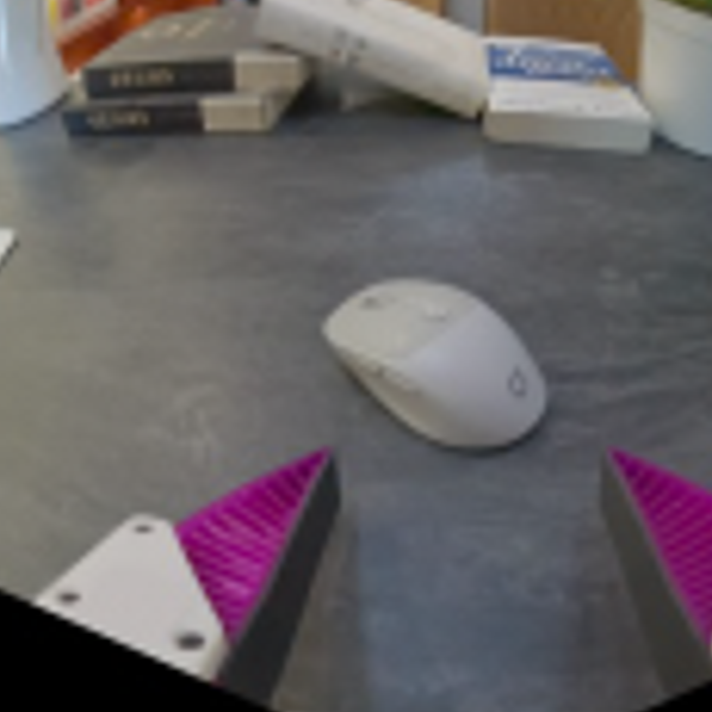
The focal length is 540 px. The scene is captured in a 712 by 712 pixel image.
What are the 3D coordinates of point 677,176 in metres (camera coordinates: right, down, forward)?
(0.254, -0.136, 0.358)

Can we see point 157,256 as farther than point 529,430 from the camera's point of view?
Yes

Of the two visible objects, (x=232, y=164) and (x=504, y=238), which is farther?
(x=232, y=164)

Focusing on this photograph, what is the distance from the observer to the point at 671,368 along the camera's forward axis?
242mm

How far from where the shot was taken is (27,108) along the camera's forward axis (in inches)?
20.15

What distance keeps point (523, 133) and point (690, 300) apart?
7.96 inches

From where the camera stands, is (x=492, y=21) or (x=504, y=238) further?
(x=492, y=21)

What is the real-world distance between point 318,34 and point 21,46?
39.5cm

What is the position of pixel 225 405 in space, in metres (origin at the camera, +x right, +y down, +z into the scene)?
(-0.062, 0.025, 0.254)

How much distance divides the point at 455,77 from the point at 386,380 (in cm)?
30.5

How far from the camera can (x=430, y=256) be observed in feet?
1.029

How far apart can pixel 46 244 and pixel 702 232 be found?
47.3 cm

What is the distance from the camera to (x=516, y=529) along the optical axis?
0.202 meters

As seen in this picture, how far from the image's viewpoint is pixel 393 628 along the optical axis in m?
0.182

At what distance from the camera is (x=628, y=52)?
33.83 inches

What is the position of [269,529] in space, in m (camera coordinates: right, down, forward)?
(-0.022, 0.041, 0.123)

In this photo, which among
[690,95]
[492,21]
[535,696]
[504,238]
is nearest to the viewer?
[535,696]

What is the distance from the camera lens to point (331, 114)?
449mm

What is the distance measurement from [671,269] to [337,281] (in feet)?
0.669

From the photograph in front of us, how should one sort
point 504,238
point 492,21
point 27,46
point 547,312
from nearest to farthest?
point 547,312, point 504,238, point 27,46, point 492,21

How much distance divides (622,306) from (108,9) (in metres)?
2.621

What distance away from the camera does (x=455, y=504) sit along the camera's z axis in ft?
0.698

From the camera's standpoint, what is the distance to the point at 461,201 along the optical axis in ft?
1.144
